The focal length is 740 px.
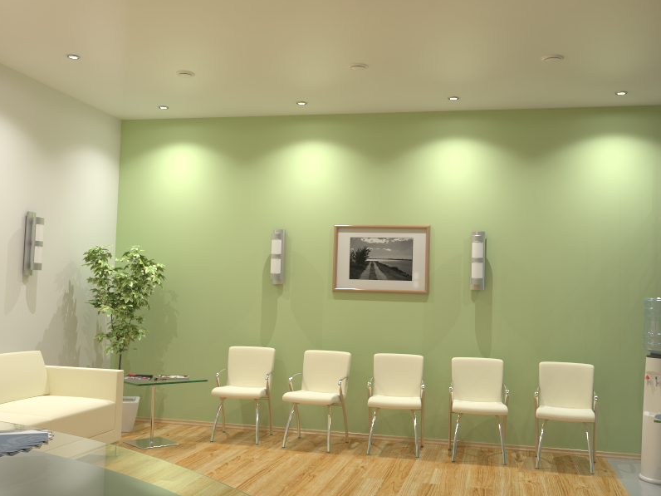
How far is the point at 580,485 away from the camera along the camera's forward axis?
584 cm

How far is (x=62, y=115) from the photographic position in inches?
285

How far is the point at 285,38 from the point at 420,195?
2576 mm

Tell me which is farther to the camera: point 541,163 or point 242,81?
point 541,163

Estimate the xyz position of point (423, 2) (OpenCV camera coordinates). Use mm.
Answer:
(604, -1584, 4767)

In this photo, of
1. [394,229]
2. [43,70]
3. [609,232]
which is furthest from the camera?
[394,229]

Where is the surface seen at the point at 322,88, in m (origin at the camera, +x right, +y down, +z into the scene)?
(-0.07, -1.48, 6.82)

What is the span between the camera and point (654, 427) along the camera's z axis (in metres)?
6.01

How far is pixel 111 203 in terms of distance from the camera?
8171mm

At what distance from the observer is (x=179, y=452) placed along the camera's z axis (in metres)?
6.58

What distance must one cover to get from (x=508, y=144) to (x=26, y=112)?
15.1ft

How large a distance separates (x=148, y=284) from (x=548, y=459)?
4397 millimetres

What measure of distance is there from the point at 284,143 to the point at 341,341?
2186mm

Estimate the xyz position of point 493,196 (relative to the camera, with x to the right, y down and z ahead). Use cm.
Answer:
(163, -51, 734)

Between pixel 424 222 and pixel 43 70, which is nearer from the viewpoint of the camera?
pixel 43 70

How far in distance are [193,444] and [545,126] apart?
460 centimetres

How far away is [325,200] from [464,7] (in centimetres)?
326

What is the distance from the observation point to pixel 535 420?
22.1 feet

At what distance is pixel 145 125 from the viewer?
827 centimetres

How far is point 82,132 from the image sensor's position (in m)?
7.59

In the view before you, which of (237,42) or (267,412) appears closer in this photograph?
(237,42)

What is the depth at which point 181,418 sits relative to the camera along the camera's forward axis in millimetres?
7945

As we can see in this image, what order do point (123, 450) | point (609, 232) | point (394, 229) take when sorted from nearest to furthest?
1. point (123, 450)
2. point (609, 232)
3. point (394, 229)
